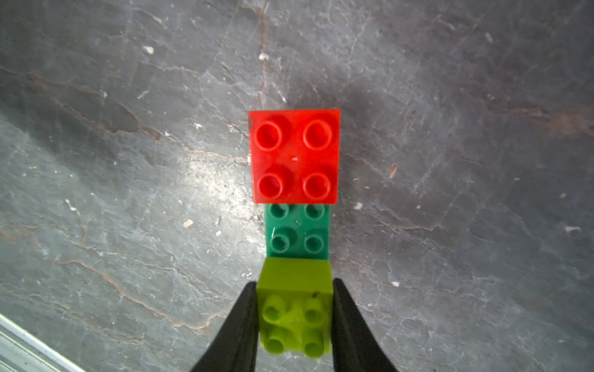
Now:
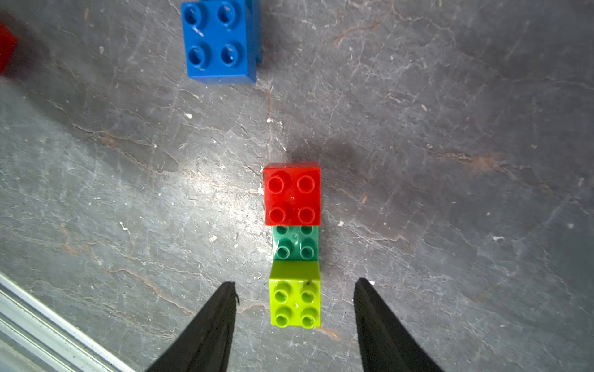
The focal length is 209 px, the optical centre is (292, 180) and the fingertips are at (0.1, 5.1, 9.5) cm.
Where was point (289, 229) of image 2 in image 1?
[289, 210]
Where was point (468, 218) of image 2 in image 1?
[535, 201]
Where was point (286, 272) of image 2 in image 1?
[283, 275]
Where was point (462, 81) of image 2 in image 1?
out of view
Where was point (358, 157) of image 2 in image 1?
[387, 112]
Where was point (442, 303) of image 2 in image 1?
[485, 311]
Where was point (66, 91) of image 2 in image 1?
out of view
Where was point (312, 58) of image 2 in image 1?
out of view
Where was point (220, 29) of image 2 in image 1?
out of view
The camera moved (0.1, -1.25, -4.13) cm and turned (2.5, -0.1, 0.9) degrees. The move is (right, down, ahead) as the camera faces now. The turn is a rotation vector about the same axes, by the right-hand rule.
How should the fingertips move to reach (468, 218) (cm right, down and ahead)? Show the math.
Match in image 1: (535, 201)
Lens distortion: small
With the camera's turn undone = (535, 201) rotated by (-2.5, 0.1, -0.9) degrees = (537, 206)
Shift in x = 537 - 468 = 69 px
Pixels from centre = 537 - 292 = 245 px
Depth = (focal length * move right - pixels from centre * move ahead) / shift = (209 * 0.1 - 245 * (-4.13)) / 69 = (20.9 - (-1011.85)) / 69 = 1032.75 / 69 = 15.0 cm
Right of the camera: about 12.8 cm
Down from the camera: about 2.5 cm
From the fingertips = (right, down, depth) - fingertips = (12.8, 2.5, 15.0) - (0.1, 5.1, 9.5) = (12.7, -2.6, 5.5) cm
Between the fingers? no
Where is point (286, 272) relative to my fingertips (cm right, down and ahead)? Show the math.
Match in image 1: (283, 275)
Lens distortion: small, but non-square pixels can throw off triangulation
Depth: about 13.3 cm
Right of the camera: about -0.4 cm
Down from the camera: about 5.4 cm
From the fingertips = (right, down, depth) - fingertips = (-0.4, 5.4, 13.3) - (0.1, 5.1, 9.5) = (-0.5, 0.3, 3.8) cm
Between the fingers? no
